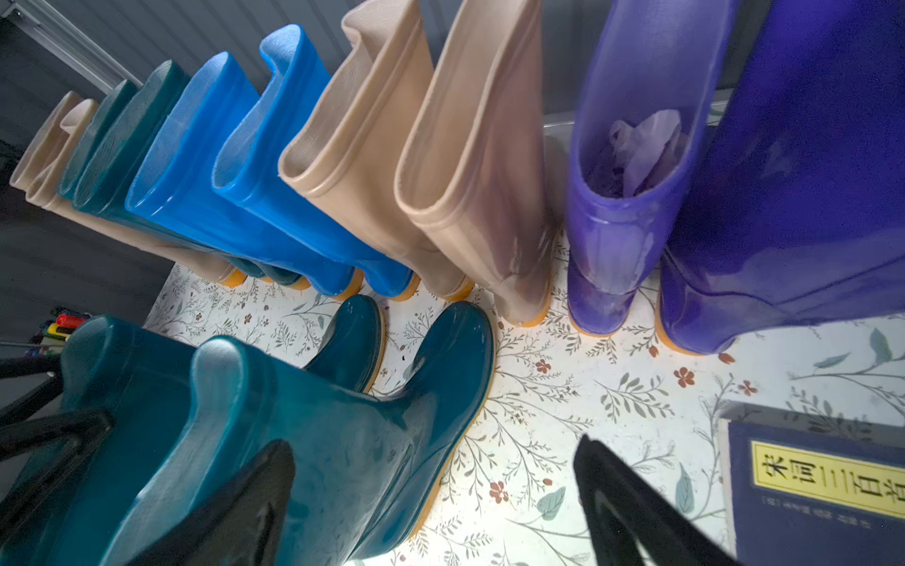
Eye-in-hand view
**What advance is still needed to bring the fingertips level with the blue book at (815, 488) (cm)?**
Around 8.6 centimetres to go.

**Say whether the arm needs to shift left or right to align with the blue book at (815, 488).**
Pretty sure it's right.

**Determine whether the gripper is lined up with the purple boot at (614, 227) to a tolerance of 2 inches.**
nope

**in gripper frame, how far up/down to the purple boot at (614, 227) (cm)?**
It's 4.9 centimetres up.

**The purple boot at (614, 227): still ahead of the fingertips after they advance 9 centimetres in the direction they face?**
nope

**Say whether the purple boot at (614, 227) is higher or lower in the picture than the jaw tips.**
In the picture, the purple boot at (614, 227) appears higher than the jaw tips.

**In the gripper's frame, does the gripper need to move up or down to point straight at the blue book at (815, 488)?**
It's down in the gripper's frame.

